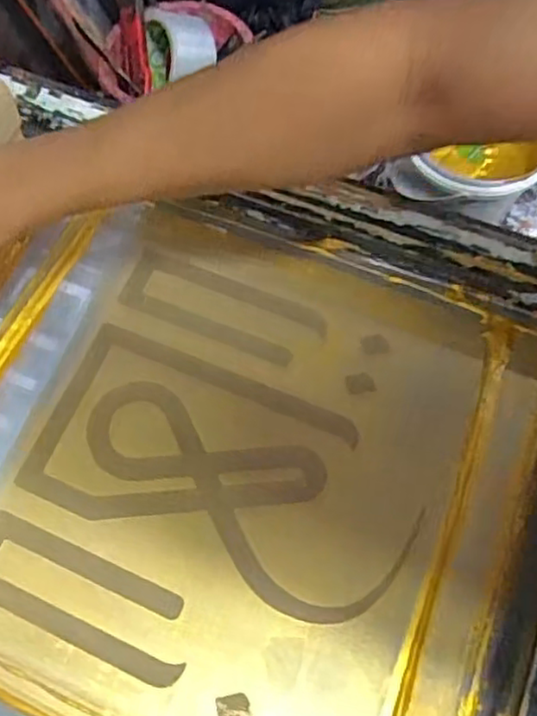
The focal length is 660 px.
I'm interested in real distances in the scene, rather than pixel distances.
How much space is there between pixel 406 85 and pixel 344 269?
0.208 meters

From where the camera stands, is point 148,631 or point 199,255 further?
point 199,255

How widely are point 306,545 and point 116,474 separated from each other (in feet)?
0.436

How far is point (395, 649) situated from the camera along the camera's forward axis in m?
0.405

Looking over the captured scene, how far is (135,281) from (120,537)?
19.1 cm

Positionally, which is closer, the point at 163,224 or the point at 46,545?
the point at 46,545

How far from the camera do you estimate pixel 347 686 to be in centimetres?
39.5

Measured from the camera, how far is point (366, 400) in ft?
1.549

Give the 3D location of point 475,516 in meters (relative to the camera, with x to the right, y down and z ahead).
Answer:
(0.127, 0.101, 0.437)

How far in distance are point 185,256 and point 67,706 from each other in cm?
32.0

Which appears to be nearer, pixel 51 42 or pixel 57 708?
pixel 57 708

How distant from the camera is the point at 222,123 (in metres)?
0.336

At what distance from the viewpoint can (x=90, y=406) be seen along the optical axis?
0.457 meters

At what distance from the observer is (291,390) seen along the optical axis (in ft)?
1.553

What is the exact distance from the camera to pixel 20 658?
1.252 feet

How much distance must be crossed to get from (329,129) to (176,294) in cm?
20.2

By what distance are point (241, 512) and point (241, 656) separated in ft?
0.284

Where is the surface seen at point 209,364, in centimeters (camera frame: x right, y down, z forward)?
(-4.6, 0.5, 47.7)

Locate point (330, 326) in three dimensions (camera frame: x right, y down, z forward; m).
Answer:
(0.041, -0.022, 0.495)

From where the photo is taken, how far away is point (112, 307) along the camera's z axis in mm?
486

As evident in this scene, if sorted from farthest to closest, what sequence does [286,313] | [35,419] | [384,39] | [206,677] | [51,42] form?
[51,42]
[286,313]
[35,419]
[206,677]
[384,39]

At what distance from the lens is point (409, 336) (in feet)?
1.629

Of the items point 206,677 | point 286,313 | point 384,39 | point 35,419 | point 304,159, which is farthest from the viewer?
point 286,313
